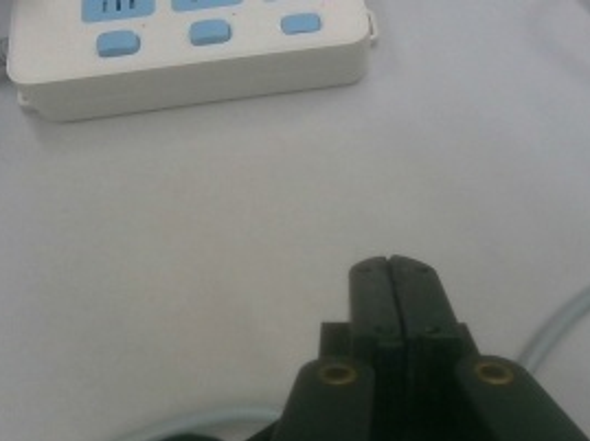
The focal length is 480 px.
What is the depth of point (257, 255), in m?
0.21
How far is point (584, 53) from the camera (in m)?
0.26
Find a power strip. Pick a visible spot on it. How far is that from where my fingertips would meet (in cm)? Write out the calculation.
Where the fingertips would meet: at (383, 290), depth: about 11.2 cm
Power strip: at (108, 58), depth: about 21.3 cm
Ahead = object depth - fingertip depth = 21.3 - 11.2 = 10.1 cm
Right of the fingertips: about -11.6 cm
Down from the fingertips: about -9.9 cm
Total distance = sqrt(ahead^2 + right^2 + down^2) = sqrt(10.1^2 + (-11.6)^2 + (-9.9)^2) = 18.3 cm
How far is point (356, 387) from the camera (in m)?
0.07
